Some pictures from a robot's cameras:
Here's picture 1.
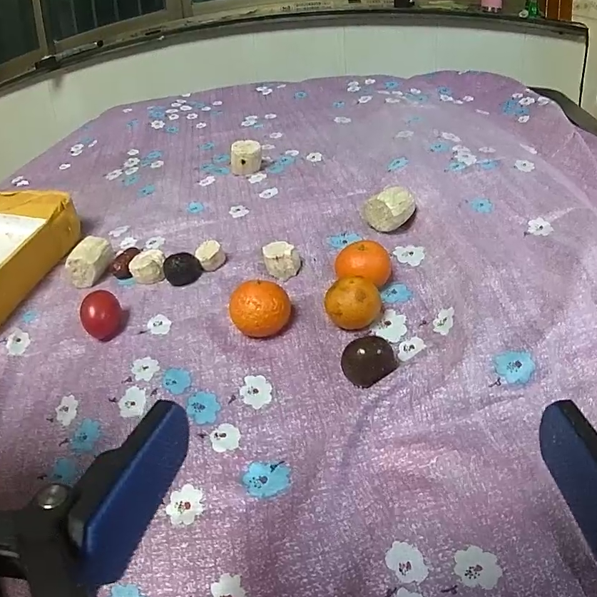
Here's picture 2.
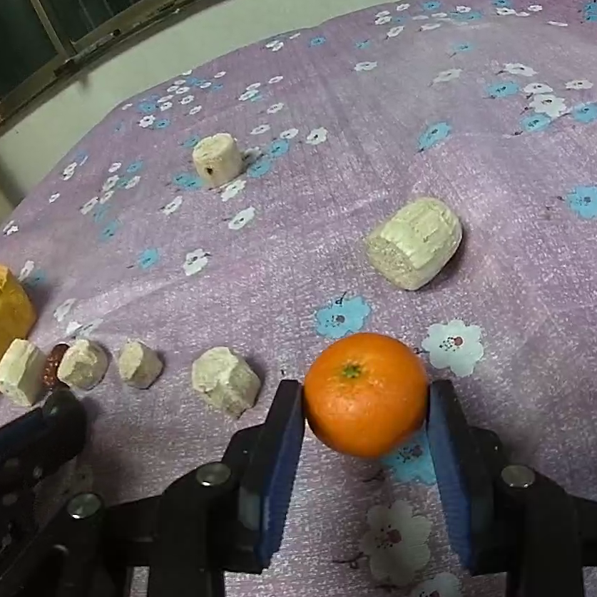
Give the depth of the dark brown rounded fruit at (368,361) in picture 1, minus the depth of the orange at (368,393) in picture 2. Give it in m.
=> 0.112
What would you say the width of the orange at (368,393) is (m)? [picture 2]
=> 0.030
